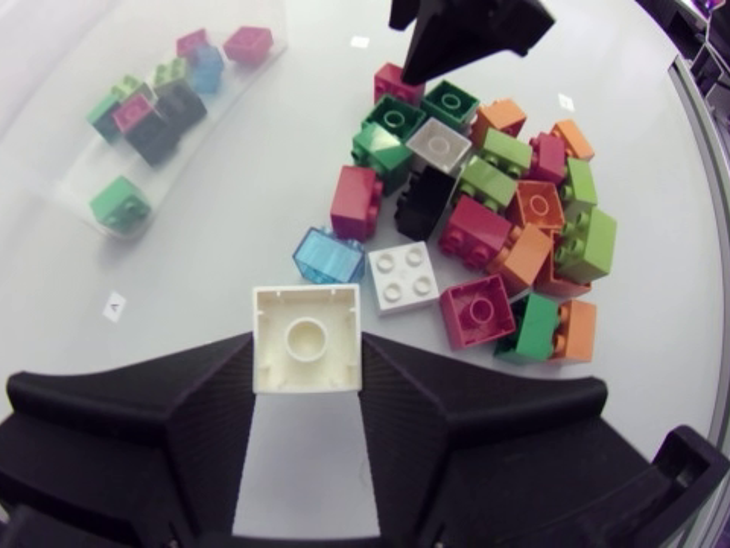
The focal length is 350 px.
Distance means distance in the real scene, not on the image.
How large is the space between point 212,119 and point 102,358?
190 mm

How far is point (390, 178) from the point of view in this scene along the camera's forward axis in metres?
0.189

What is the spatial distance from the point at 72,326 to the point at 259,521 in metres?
0.185

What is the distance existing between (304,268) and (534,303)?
12.0 cm

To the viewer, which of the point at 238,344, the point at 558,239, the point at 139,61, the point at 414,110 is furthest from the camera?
the point at 414,110

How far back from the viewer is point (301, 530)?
0.152 m

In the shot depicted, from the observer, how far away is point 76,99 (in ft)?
0.328

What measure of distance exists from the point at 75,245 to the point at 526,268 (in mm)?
310

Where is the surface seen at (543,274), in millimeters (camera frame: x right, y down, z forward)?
(105, 2, 182)

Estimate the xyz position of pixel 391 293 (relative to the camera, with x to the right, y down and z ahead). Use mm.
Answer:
(14, 10, 173)

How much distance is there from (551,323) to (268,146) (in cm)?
20.9

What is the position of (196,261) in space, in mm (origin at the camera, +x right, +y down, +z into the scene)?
(-104, -7, 197)

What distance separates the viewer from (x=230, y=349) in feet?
0.251

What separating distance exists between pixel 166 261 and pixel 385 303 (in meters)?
0.141

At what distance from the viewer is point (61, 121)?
0.321 ft

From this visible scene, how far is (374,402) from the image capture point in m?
0.085

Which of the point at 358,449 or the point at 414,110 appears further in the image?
the point at 414,110

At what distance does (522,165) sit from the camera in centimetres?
18.5

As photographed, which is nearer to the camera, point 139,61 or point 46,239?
point 139,61

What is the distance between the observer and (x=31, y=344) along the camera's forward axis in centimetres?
17.2

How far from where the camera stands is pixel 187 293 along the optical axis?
0.625ft

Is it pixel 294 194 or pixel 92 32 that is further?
pixel 294 194

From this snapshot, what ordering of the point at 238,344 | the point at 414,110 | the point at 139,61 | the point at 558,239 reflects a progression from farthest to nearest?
the point at 414,110
the point at 558,239
the point at 139,61
the point at 238,344
